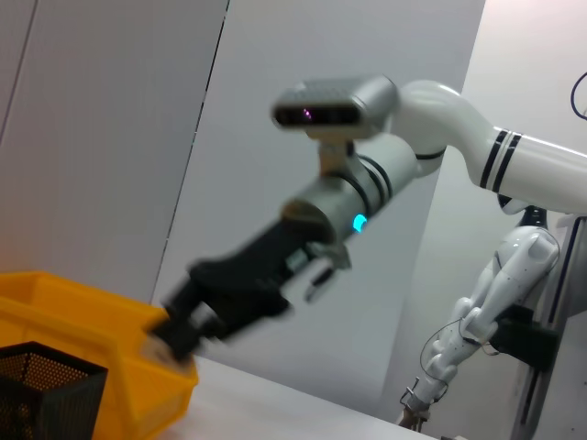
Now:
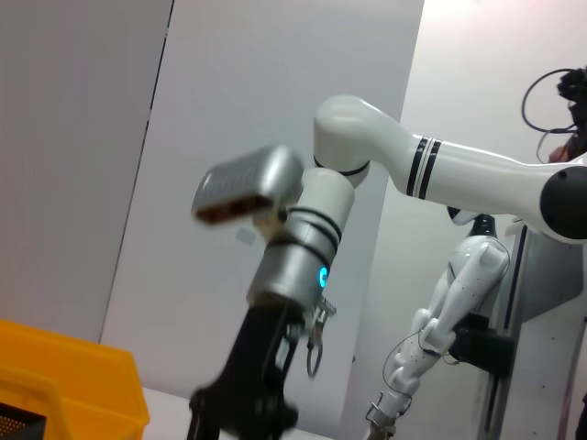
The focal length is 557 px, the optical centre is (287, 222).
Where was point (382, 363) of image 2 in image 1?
[419, 349]
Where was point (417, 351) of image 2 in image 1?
[457, 339]
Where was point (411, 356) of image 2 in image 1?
[450, 343]
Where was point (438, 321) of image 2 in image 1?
[481, 310]
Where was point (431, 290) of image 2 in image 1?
[475, 279]
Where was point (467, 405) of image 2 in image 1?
[504, 397]
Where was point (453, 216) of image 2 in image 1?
[503, 205]
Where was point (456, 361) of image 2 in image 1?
[496, 352]
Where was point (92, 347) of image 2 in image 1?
[146, 309]
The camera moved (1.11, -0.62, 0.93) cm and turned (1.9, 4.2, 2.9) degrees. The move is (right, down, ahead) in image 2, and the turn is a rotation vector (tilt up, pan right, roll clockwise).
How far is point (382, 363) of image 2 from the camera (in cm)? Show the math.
Same point in image 1: (419, 349)
Lens distortion: small
With the camera's turn undone = (419, 349) rotated by (-1.9, -4.2, -2.9) degrees = (384, 361)
Disparity in x = 384 - 382 = 2 px, too small to triangulate
Estimated depth ~ 246.6 cm
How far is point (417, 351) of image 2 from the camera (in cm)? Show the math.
Same point in image 1: (457, 339)
Lens distortion: small
With the camera's turn undone = (457, 339) rotated by (-1.9, -4.2, -2.9) degrees = (420, 348)
Disparity in x = 420 - 417 = 3 px, too small to triangulate
Estimated depth ~ 193.1 cm
